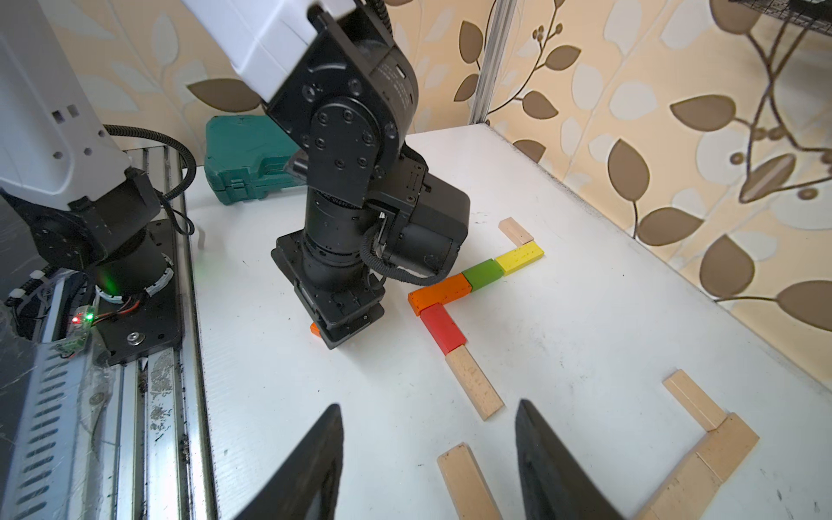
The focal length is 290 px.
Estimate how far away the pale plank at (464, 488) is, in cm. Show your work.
Physical size: about 3.5 cm
Edges: (450, 495), (485, 479)
Size in pixels = sqrt((485 - 450)^2 + (495 - 479)^2) = 38 px
Depth = focal length * physical size / size in pixels = 290 * 3.5 / 38 = 26.7 cm
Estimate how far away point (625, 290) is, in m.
0.478
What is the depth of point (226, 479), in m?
0.259
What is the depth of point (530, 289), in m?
0.453
